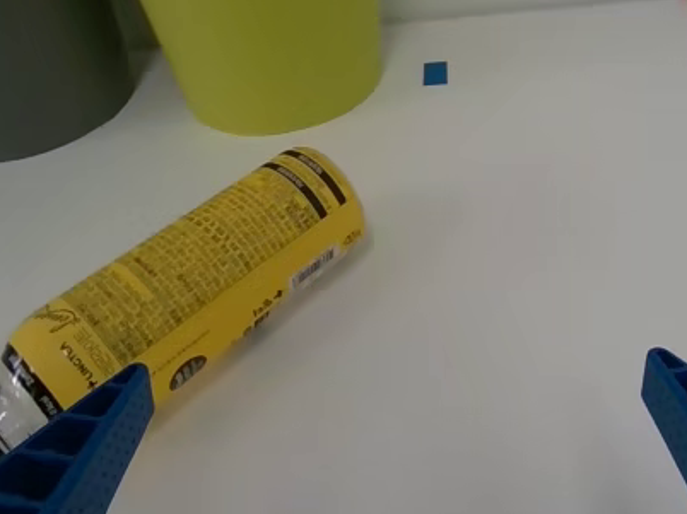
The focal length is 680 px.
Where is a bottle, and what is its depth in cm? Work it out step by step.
Pixel: (197, 292)
Edge pixels: (130, 251), (204, 366)
Size in pixels = √((204 − 130)² + (366 − 251)²) = 137 px
Actual size ≈ 6.1 cm
Depth = focal length × actual size ÷ size in pixels = 680 × 6.1 ÷ 137 = 30.3 cm
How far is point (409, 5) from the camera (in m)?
0.623
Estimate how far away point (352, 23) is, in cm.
47.3
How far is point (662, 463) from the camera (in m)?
0.262
